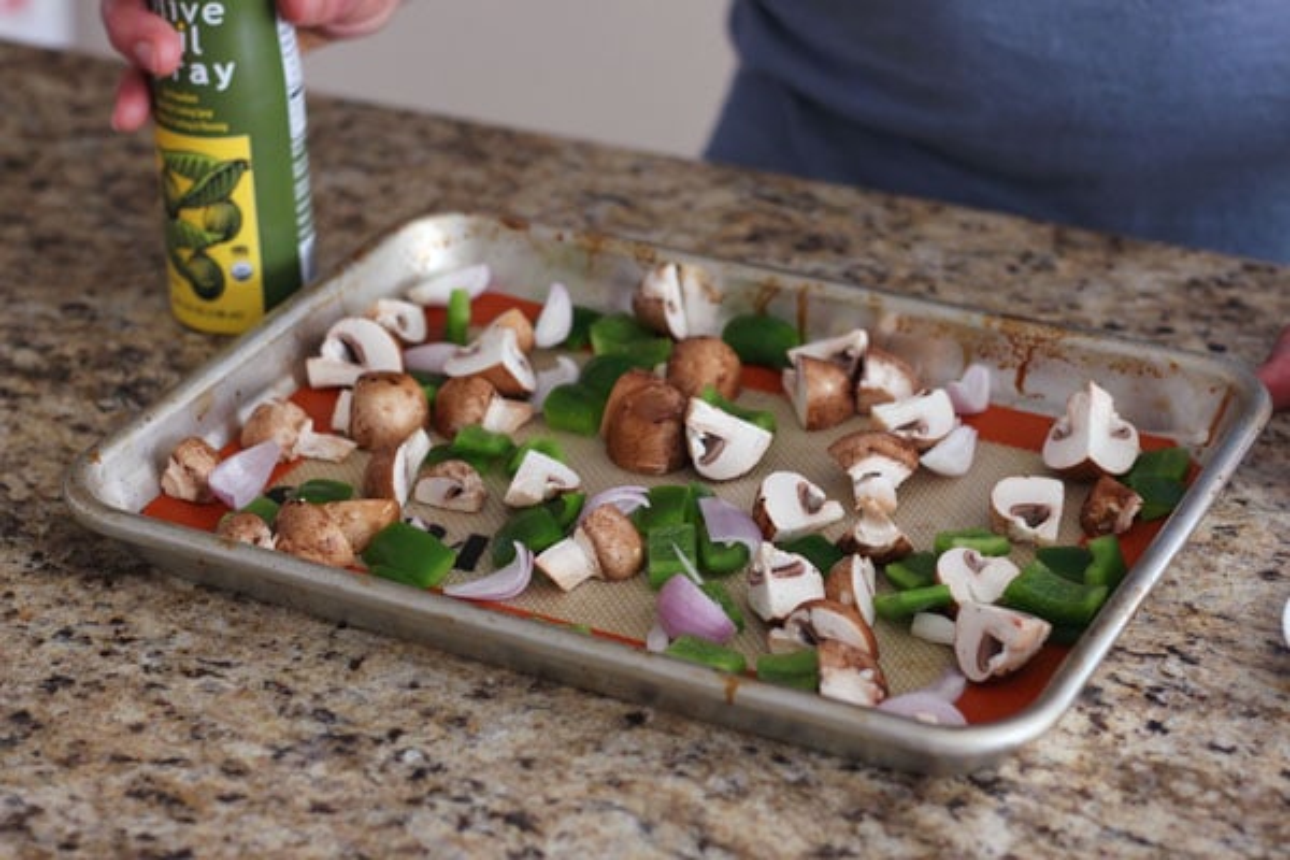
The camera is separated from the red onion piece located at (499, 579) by 90.2 cm.
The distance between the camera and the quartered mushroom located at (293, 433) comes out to 97.4 cm.
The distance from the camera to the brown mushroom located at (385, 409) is 97.8 cm.
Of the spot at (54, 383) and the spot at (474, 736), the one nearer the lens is the spot at (474, 736).
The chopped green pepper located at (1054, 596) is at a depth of 87.8 cm.
